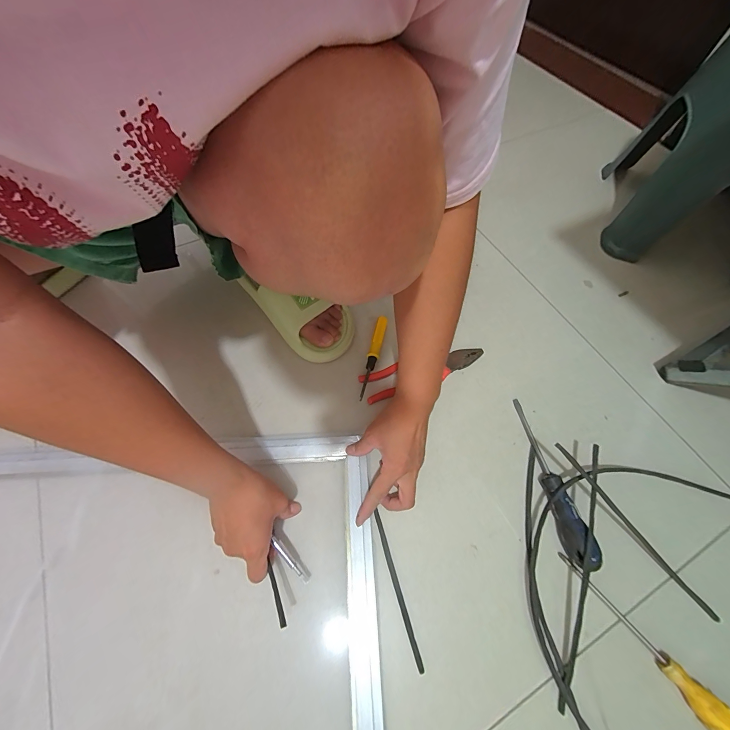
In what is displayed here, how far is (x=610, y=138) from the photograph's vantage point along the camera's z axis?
0.804m

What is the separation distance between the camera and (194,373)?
46.6 centimetres

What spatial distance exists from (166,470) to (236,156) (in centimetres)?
25.1

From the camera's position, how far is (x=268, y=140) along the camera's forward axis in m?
0.133

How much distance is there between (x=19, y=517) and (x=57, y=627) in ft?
0.487

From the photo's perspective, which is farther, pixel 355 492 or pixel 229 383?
pixel 229 383

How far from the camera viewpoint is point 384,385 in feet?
1.525

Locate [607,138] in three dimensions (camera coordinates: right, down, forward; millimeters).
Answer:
(628, -588, 805)

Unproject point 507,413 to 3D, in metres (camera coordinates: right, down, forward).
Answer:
(0.209, 0.071, 0.454)

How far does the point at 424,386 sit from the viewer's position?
338 millimetres

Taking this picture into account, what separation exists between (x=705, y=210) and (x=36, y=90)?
1.022 metres

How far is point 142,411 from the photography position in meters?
0.239

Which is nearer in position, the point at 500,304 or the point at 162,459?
the point at 162,459

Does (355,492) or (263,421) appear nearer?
(355,492)

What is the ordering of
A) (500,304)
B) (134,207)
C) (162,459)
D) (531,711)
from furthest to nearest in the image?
(500,304) > (531,711) > (162,459) > (134,207)

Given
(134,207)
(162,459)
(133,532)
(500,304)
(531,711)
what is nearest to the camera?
(134,207)

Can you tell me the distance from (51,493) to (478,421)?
57.4 centimetres

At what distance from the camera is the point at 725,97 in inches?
18.58

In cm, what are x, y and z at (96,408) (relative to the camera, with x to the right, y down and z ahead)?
(-18.7, 3.0, 21.6)

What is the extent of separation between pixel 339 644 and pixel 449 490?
0.673ft

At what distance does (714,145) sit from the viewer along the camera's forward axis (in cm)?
49.8

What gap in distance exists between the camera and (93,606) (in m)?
0.346

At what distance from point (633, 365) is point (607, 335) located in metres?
0.060
